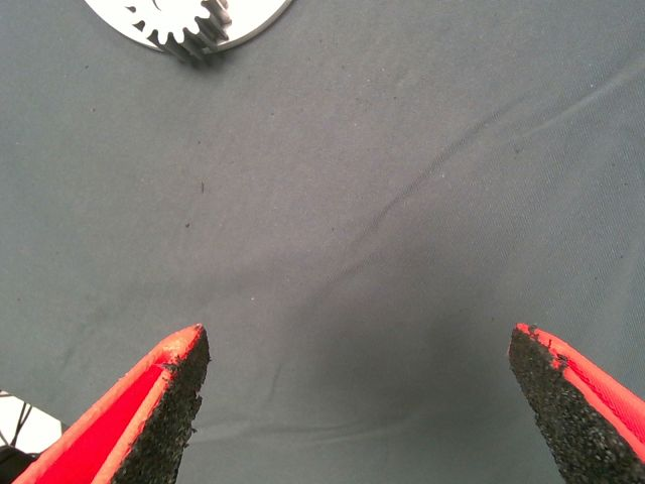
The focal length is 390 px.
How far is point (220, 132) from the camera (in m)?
0.210
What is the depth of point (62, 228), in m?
0.223
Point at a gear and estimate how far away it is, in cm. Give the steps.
Location: (184, 27)
Endpoints: (141, 30), (225, 30)
Size in the image = 225 - 141 = 84 px
True size: about 3.9 cm
Distance from the camera = focal length * true size / size in the image = 390 * 3.9 / 84 = 18.1 cm
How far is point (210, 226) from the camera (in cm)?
21.7
